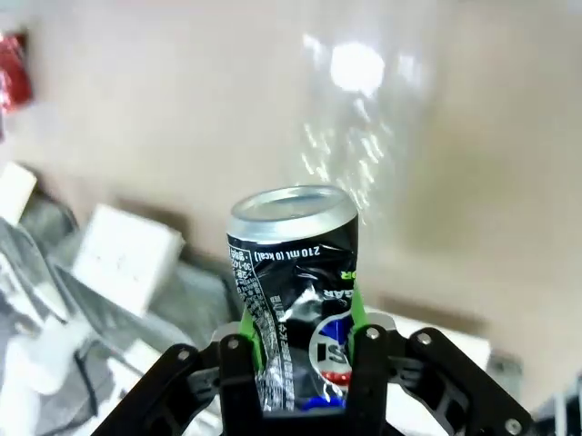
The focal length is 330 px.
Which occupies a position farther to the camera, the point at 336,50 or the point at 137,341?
the point at 137,341

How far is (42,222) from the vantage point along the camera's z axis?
0.40m

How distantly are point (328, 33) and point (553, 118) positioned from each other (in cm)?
15.4

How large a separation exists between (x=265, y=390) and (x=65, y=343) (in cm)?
76.4

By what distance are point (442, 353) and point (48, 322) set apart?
849 mm

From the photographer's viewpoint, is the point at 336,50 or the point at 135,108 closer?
the point at 336,50

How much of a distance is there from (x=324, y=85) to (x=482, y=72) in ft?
0.34

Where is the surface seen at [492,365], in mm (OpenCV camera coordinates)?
(203, 146, 277)

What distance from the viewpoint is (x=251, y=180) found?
0.874 feet

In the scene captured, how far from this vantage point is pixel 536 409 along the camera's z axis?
28.3 centimetres

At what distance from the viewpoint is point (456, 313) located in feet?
0.86

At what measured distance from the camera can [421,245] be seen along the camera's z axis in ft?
0.79

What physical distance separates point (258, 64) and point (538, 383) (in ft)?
1.37

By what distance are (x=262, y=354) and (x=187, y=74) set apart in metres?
0.22

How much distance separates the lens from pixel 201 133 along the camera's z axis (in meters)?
0.26

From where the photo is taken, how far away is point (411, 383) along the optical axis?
0.10 meters

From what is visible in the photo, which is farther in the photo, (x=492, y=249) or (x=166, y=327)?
(x=166, y=327)

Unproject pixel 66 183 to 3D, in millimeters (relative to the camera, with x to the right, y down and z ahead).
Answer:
(-325, -59, 389)

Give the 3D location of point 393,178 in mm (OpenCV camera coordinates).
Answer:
(68, -32, 222)

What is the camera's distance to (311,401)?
117mm

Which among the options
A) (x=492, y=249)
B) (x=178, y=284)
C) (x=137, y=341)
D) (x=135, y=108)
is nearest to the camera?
(x=492, y=249)

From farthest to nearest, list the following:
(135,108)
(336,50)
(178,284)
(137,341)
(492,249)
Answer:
(137,341), (178,284), (135,108), (492,249), (336,50)

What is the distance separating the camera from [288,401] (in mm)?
118
